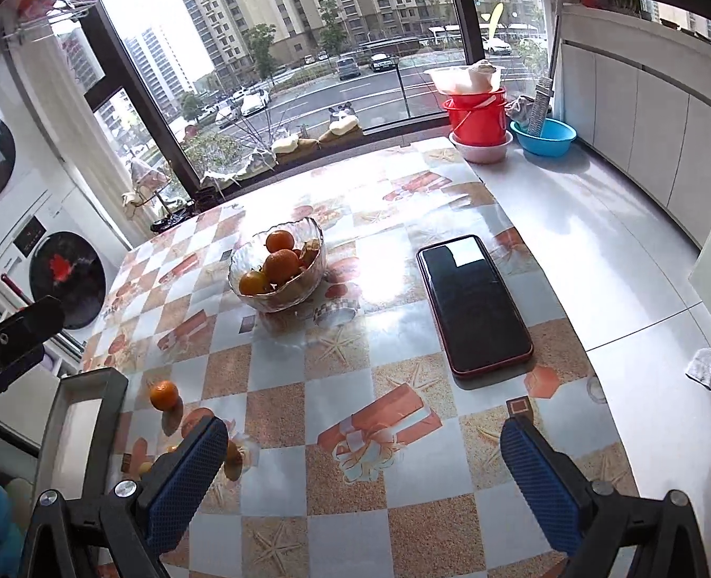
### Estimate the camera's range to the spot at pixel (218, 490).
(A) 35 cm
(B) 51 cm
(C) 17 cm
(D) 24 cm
D

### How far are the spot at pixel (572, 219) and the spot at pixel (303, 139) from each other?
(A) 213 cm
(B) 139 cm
B

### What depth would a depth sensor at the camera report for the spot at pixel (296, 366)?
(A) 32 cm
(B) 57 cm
A

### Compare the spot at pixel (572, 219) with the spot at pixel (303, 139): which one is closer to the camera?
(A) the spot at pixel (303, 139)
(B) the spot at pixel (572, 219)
B

